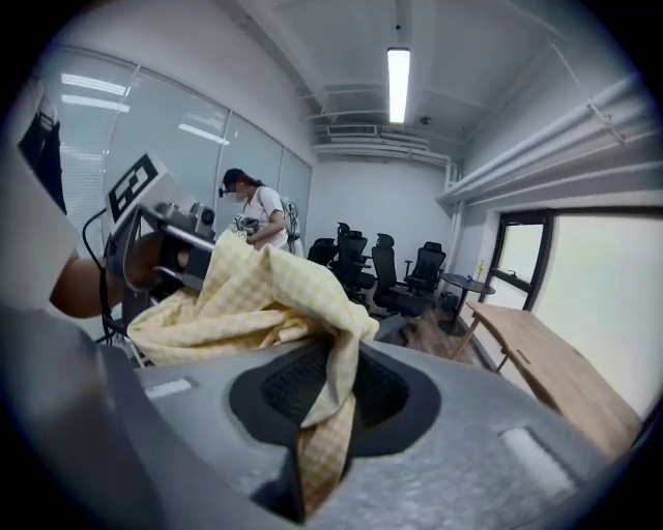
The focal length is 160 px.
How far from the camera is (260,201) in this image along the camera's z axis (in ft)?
3.782

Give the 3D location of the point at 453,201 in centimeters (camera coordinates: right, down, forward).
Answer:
(246.9, -125.6, 267.3)

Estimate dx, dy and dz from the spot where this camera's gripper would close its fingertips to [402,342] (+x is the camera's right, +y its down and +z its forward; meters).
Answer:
(0.849, 0.933, 1.611)

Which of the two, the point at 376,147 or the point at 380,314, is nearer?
the point at 380,314

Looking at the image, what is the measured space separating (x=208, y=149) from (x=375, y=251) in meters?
2.244

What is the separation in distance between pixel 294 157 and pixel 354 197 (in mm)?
1565

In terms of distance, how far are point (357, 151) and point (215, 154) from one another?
2.739 meters

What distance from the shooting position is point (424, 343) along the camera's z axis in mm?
1698

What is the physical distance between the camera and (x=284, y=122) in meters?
2.137

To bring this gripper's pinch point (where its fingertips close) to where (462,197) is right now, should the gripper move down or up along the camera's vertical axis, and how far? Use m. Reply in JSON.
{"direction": "up", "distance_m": 1.230}

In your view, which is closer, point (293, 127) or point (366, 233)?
point (293, 127)

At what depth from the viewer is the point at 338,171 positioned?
136.50 inches

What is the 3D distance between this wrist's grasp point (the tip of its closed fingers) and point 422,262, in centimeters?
332.9

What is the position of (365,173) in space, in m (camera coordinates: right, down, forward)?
(0.726, -2.057, 3.324)

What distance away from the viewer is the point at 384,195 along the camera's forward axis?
3286mm

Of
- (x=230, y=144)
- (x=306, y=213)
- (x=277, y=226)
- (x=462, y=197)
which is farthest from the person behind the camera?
(x=306, y=213)

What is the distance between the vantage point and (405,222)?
3.254 meters

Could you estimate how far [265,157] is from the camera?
2.059 metres

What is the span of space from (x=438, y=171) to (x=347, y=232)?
105.72 inches

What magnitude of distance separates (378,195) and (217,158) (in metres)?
3.081

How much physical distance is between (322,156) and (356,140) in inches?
41.50

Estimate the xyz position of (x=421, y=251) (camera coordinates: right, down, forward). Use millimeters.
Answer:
(1776, -223, 2955)

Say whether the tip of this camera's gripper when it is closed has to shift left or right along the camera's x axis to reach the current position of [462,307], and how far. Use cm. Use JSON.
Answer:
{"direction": "right", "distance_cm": 232.8}

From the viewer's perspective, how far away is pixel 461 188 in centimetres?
195.1

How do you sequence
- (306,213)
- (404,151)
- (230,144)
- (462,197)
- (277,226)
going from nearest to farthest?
1. (277,226)
2. (230,144)
3. (462,197)
4. (404,151)
5. (306,213)

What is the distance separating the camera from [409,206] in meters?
3.174

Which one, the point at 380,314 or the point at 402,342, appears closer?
the point at 402,342
